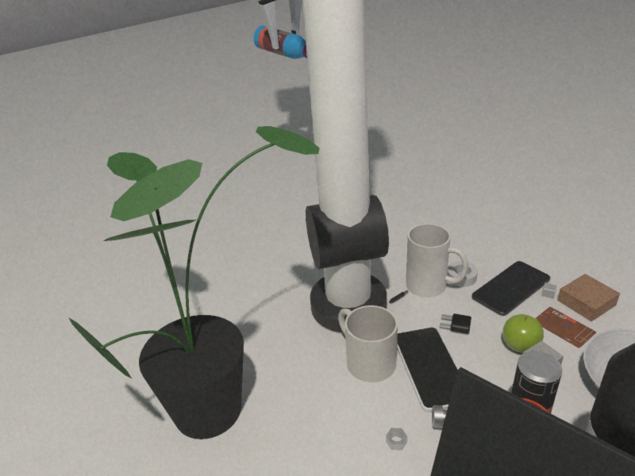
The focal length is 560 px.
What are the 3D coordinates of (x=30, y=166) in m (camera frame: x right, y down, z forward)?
(-0.805, -0.202, 1.565)

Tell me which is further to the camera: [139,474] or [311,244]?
[311,244]

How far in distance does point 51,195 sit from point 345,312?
924 millimetres

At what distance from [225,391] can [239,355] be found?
5.1 centimetres

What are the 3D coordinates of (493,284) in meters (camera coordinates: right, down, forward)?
(0.322, 0.085, 1.021)

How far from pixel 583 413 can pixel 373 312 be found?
1.085 ft

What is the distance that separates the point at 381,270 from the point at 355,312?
233mm

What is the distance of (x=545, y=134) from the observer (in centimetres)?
153.2

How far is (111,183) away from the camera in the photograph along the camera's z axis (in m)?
1.450

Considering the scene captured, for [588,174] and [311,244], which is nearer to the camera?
[311,244]

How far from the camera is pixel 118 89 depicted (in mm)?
2053

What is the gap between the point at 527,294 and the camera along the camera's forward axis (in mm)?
993

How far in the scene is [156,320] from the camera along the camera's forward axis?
3.306 ft

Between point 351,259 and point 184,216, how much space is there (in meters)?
0.553

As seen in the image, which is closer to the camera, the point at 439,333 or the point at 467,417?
the point at 467,417

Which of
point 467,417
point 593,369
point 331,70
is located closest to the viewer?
point 467,417

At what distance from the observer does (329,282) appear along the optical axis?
942 millimetres

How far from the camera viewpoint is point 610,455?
539mm

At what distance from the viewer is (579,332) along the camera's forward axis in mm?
920

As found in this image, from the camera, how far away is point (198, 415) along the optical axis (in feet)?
2.458

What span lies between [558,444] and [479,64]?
1.723 metres

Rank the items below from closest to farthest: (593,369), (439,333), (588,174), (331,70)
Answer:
(331,70), (593,369), (439,333), (588,174)

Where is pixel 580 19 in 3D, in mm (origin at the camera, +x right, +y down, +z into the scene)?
(1150, -956, 2436)
